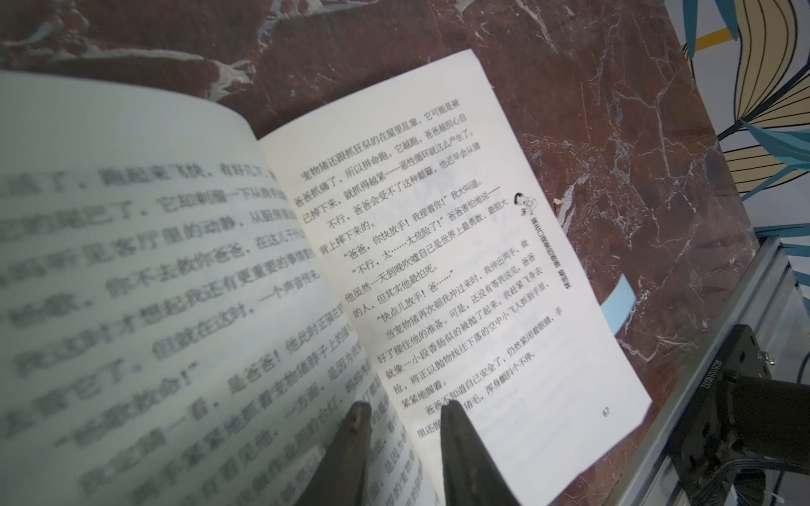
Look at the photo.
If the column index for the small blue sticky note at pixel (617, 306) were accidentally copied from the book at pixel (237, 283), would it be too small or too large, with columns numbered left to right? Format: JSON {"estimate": "too small"}
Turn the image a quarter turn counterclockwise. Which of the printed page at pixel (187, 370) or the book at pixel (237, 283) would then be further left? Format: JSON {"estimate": "the book"}
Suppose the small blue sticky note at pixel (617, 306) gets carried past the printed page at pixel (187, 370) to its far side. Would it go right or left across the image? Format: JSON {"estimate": "left"}
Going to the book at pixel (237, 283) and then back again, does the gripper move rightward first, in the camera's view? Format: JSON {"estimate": "no"}
